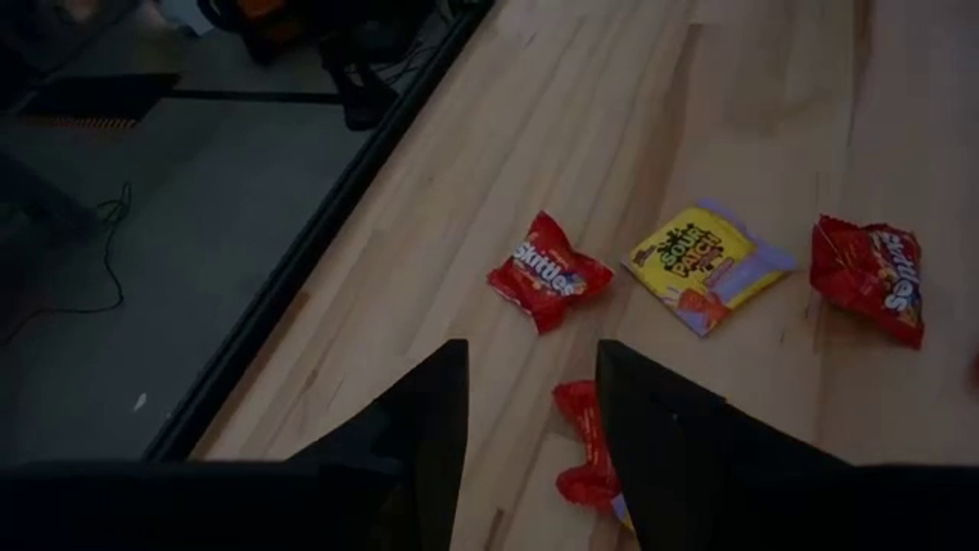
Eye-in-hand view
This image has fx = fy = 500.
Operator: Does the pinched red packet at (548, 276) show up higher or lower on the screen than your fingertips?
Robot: Higher.
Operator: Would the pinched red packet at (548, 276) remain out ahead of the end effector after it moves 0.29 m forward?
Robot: No.
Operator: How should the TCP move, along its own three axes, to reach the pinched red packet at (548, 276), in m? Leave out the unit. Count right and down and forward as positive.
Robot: 0.028, 0.060, 0.230
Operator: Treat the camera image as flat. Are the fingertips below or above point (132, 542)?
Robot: Above.
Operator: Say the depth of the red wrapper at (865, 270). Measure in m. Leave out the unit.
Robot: 0.274
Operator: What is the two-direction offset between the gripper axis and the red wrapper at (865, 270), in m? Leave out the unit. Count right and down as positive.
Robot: 0.197, 0.033
